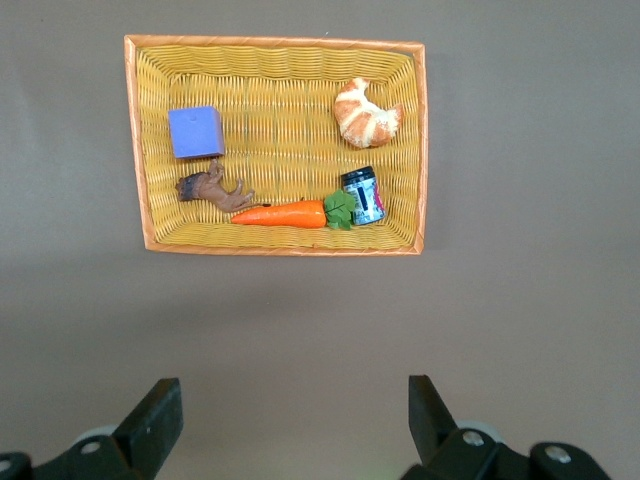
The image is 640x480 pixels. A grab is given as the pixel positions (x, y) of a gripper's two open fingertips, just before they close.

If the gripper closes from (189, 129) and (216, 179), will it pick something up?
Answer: No

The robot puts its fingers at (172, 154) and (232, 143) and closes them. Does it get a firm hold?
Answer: Yes

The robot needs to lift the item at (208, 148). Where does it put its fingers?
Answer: [[186, 105], [213, 163]]

